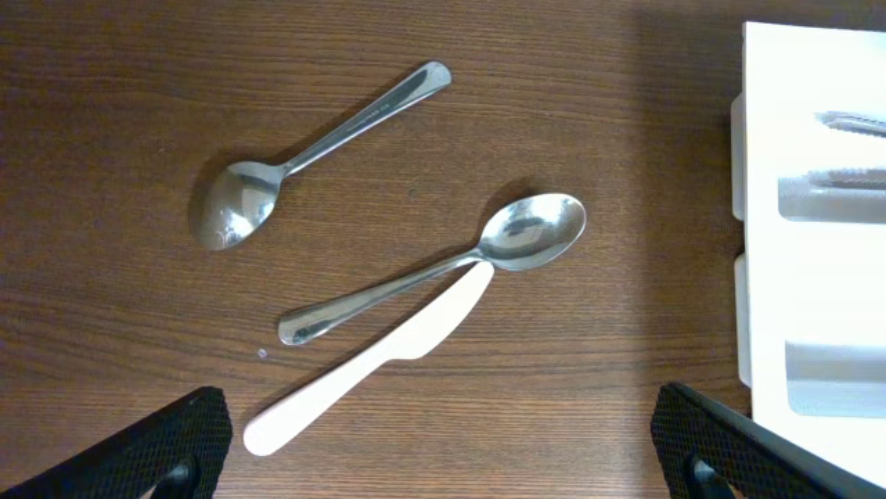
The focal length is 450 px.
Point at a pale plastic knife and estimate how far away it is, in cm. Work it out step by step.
Position in the image: (407, 344)
Opposite edges: (248, 448), (488, 283)
Span in pixels = sqrt((488 - 248)^2 + (448 - 283)^2) = 291 px
Real span ≈ 17.1 cm
Depth = focal length * real span / span in pixels = 450 * 17.1 / 291 = 26.4 cm
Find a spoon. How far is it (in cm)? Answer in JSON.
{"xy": [536, 226], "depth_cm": 27.8}
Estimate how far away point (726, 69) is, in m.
0.30
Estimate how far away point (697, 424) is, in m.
0.08
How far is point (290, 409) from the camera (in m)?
0.26
